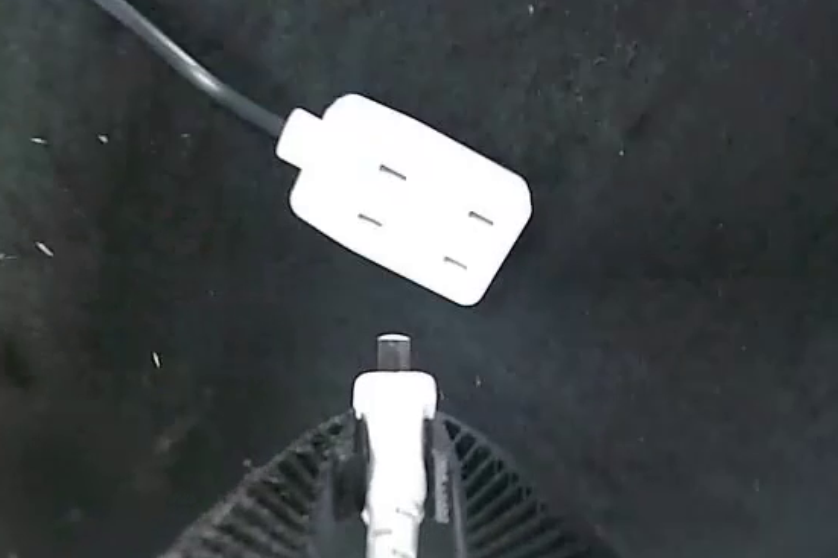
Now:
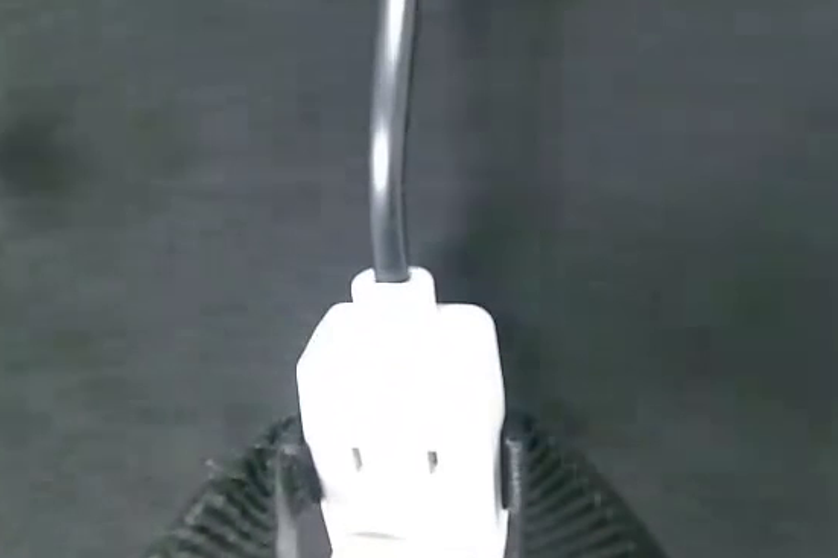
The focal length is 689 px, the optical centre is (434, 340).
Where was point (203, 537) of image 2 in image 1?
on the gripper
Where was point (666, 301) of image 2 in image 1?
out of view
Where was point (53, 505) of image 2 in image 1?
[620, 401]
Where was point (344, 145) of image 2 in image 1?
out of view
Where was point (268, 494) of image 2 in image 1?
on the gripper
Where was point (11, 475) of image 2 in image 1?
[596, 371]
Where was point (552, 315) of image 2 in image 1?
out of view
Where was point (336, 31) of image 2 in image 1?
out of view
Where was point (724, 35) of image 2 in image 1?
out of view
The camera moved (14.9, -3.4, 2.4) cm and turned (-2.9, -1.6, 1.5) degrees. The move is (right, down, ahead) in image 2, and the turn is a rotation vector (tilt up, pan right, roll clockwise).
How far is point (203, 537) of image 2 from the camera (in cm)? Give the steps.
In image 1: it moves with the camera, so can't triangulate
Estimated depth ≈ 9.3 cm
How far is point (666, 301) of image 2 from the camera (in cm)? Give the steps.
In image 1: out of view, so can't triangulate
Estimated depth ≈ 13.2 cm
